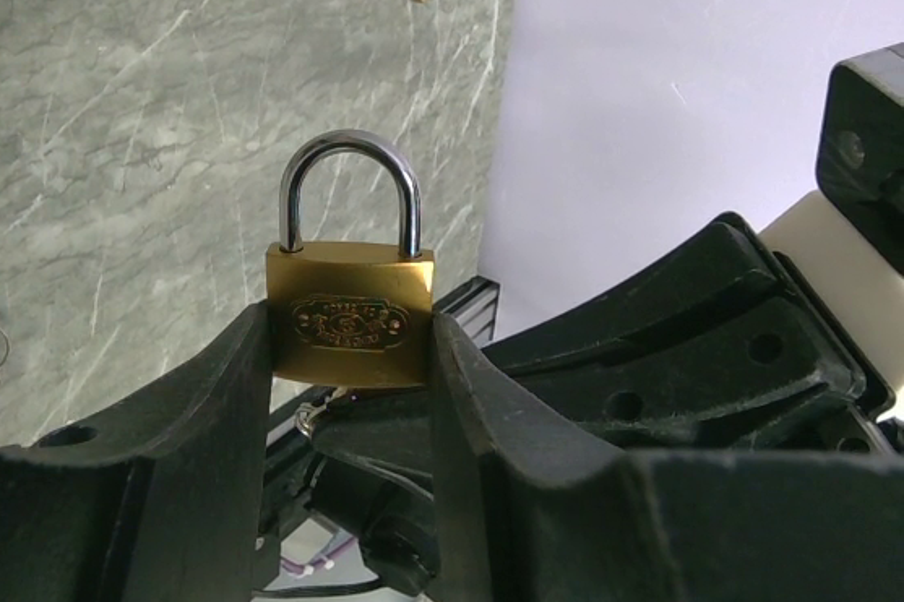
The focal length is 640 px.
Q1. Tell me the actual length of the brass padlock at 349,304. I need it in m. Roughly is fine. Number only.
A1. 0.06

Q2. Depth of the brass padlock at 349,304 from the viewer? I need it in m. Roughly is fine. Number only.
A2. 0.14

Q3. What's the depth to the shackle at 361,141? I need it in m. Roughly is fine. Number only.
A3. 0.13

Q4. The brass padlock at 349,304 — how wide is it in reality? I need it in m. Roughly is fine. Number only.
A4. 0.04

